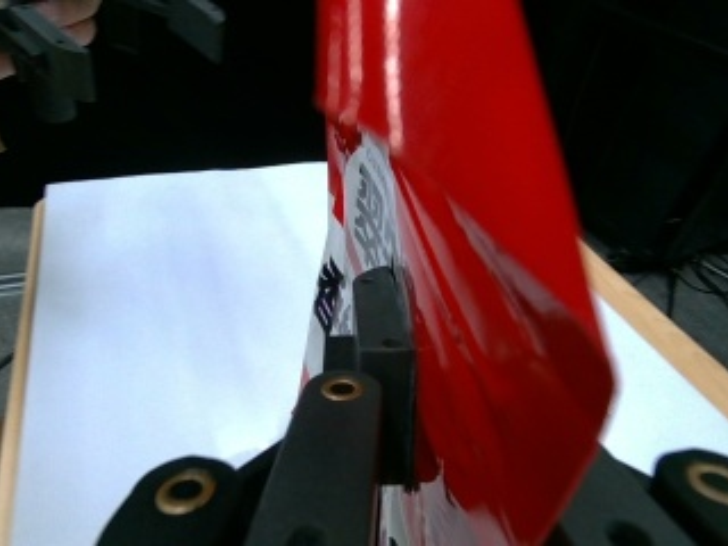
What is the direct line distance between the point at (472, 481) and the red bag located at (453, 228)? 3.4 centimetres
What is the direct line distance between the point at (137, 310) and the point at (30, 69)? 23.9 centimetres
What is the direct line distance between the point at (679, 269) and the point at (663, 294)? 19.1 centimetres
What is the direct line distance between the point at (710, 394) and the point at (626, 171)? 126.7 centimetres
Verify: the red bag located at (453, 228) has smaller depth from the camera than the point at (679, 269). yes
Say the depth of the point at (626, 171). 151.7 centimetres
